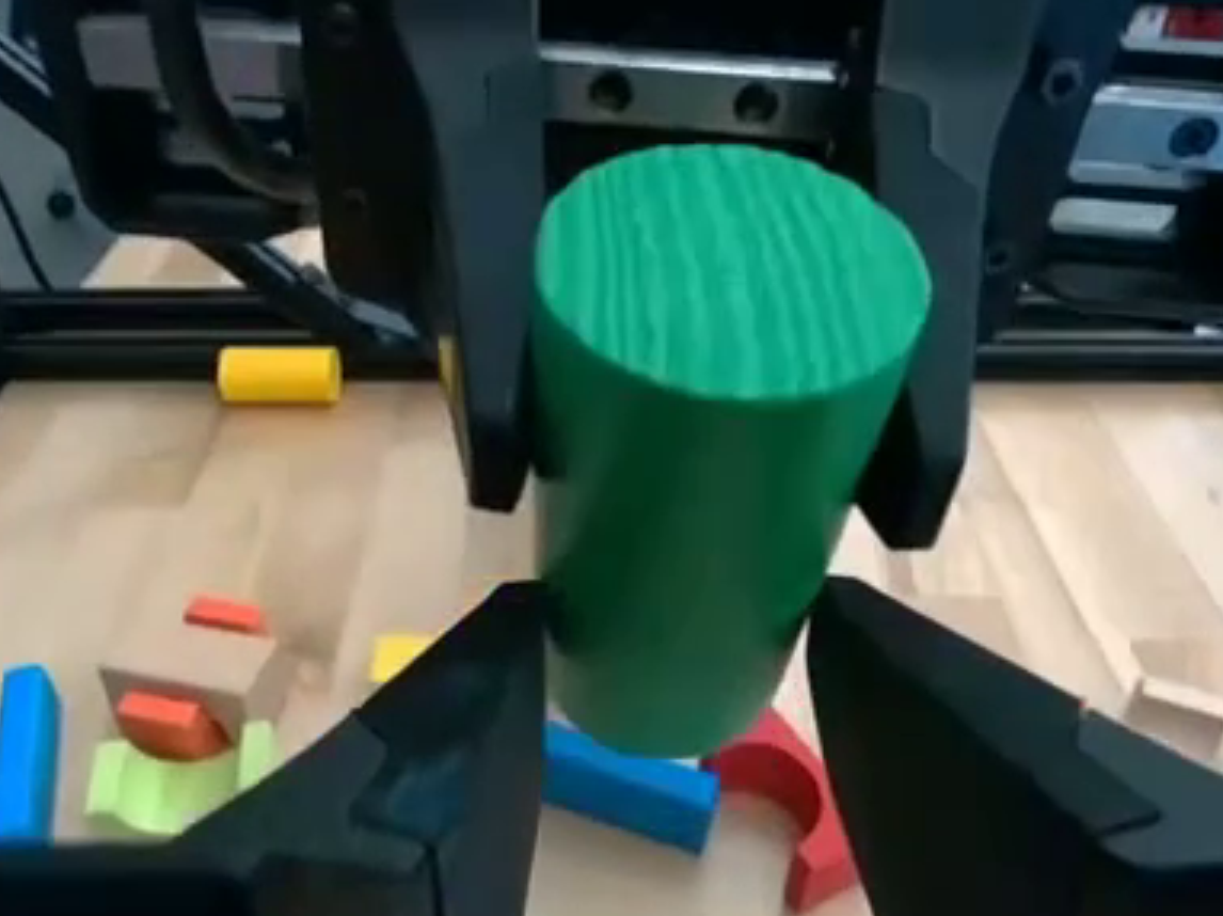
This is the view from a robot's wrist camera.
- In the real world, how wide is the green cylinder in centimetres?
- Roughly 2.6 centimetres
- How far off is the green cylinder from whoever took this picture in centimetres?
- Roughly 7.7 centimetres
